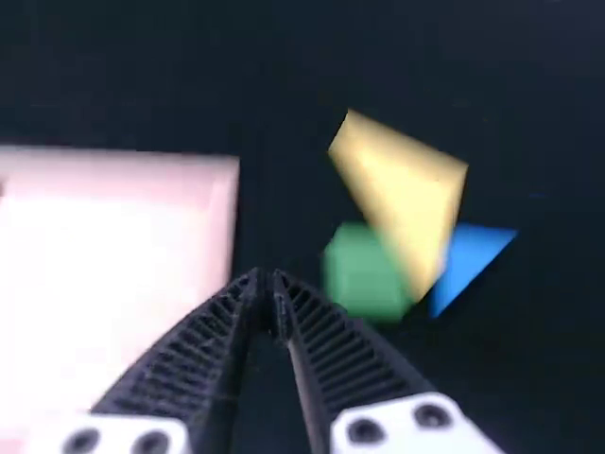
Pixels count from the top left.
Q1. distance camera point (494,48)
Roughly is fine.
A1. approximately 289 millimeters

Q2. Does the tray at (114,179) lie beyond 100 millimeters of the camera?
A2. yes

Q3. How far into the scene is the yellow triangle at (406,200), counting from the camera? Roughly is fine.
A3. approximately 226 millimeters

Q4. Point (87,312) or point (359,113), farther from camera?
A4. point (359,113)

Q5. Point (75,95) closer than 100 millimeters to the lens?
A5. no

Q6. What depth does the camera see point (198,45) at? Roughly is fine.
A6. approximately 259 millimeters

Q7. I need to know: is point (282,166) over 430 millimeters from the camera?
A7. no

Q8. Find the distance between point (560,183) and the camera. Roughly is fine.
A8. approximately 244 millimeters

